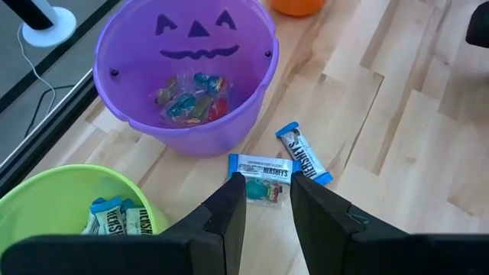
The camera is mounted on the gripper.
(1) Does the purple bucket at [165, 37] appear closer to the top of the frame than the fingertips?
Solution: Yes.
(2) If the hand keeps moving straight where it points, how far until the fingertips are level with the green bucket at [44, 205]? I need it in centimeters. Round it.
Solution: 10 cm.
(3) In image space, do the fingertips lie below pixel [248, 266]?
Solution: No.
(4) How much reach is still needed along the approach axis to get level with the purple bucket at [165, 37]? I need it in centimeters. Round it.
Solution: 24 cm.
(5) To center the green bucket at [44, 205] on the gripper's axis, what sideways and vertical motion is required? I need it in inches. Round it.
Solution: 8 in left, 3 in down.
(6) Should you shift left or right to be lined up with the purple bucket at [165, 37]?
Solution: Left.
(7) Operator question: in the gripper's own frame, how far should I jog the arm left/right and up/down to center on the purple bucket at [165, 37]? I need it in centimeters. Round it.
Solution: 11 cm left, 7 cm up.
